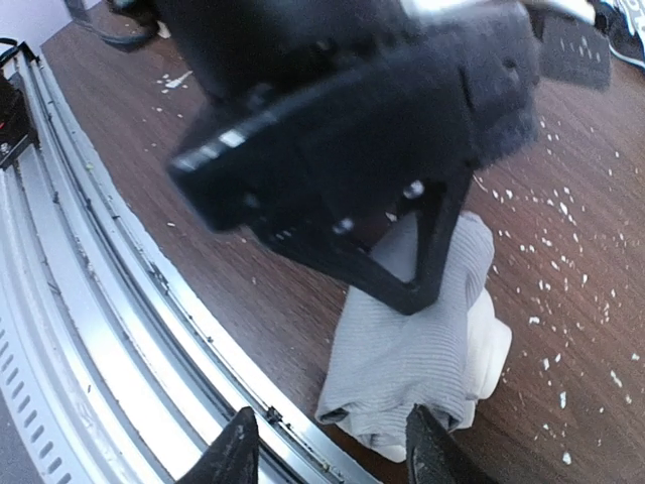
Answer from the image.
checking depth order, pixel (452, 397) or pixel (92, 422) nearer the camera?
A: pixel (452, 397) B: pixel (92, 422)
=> A
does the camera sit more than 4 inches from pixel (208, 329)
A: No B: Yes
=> B
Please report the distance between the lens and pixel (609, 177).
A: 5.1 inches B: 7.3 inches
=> B
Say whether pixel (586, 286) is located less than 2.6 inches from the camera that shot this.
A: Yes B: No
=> B
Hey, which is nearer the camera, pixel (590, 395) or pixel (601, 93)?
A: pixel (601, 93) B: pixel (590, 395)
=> B
